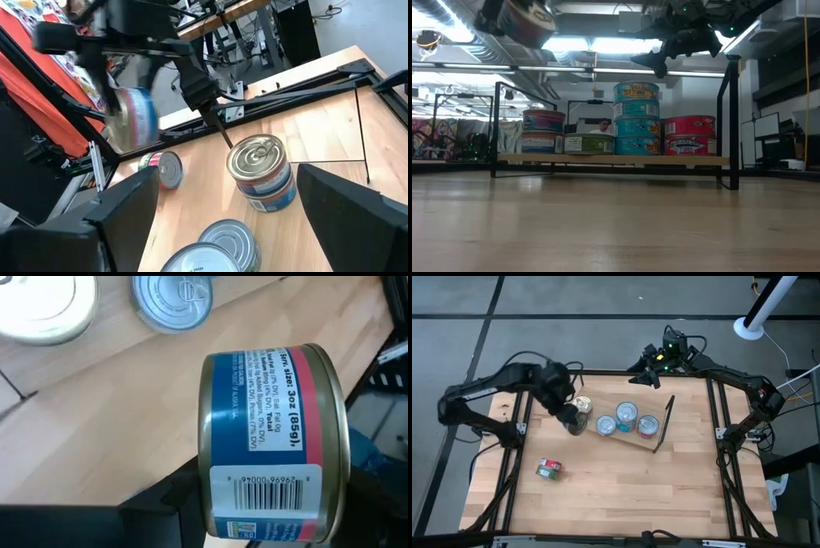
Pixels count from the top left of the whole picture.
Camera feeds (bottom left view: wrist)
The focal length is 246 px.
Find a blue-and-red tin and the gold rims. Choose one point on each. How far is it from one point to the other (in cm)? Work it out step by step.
Blue-and-red tin: pixel (266, 434), depth: about 7.2 cm
Gold rims: pixel (339, 495), depth: about 7.1 cm
Gap in the image plane: about 2.8 cm
Depth gap = 7.2 - 7.1 = 0.1 cm
Total distance = sqrt(gap in the image plane^2 + depth gap^2) = sqrt(2.8^2 + 0.1^2) = 2.8 cm
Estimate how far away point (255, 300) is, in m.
0.395
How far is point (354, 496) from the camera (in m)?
0.066
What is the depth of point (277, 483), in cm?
7.1
